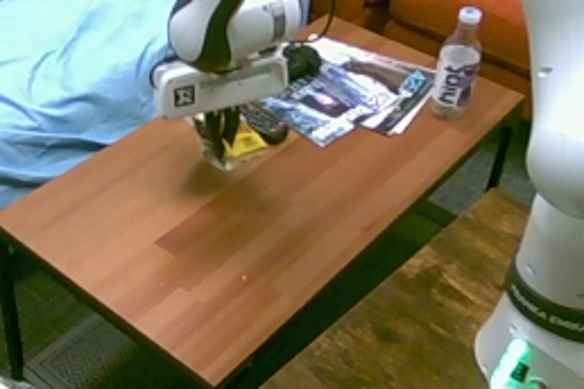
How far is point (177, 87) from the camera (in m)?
1.256
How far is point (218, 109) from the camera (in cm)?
130.6
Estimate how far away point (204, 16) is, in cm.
106.7
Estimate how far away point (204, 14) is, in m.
1.066
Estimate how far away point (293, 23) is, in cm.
114.0
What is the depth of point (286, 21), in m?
1.130
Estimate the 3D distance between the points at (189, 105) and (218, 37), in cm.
22.7
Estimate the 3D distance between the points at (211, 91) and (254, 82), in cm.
6.6
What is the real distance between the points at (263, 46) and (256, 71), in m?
0.167
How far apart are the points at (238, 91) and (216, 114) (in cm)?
4.7
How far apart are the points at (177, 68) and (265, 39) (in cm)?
17.8
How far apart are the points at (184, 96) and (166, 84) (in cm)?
3.5
